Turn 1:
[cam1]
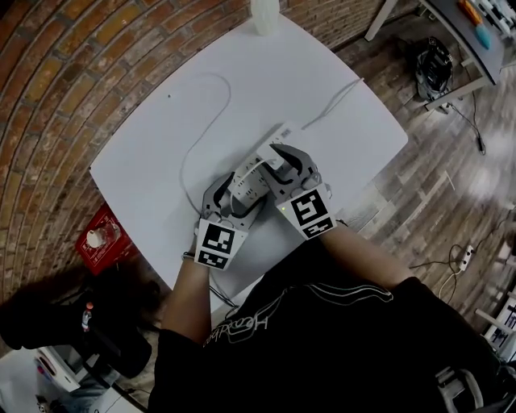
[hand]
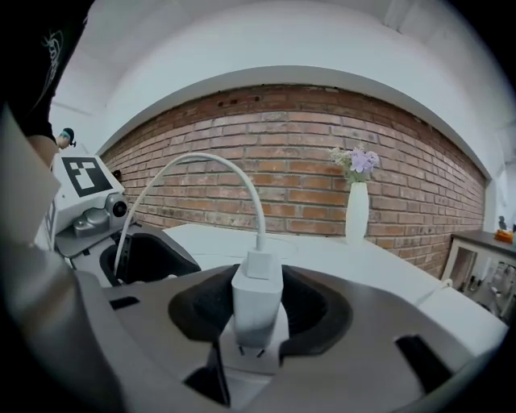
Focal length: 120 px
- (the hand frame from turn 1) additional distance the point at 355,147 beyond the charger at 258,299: 35.2 cm.
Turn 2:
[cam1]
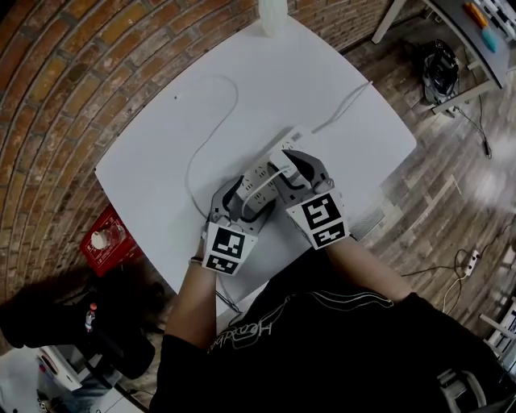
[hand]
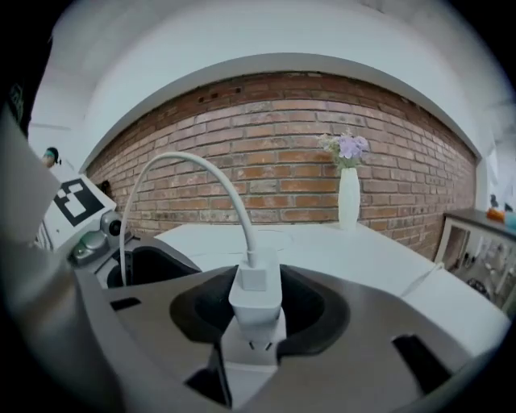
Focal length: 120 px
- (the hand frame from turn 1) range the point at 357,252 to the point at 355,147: 43.1 cm.
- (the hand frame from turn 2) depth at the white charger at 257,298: 7.0 cm.
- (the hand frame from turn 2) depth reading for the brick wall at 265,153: 47.4 cm.
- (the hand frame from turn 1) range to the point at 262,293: 6.8 cm.
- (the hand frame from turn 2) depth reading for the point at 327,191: 46.0 cm.
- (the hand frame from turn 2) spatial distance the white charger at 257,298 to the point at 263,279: 1.4 cm.
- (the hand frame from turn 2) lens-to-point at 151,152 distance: 55.2 cm.
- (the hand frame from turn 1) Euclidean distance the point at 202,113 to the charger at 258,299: 81.7 cm.
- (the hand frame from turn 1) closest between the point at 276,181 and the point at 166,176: The point at 276,181.
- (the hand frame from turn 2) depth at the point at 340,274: 18.0 cm.
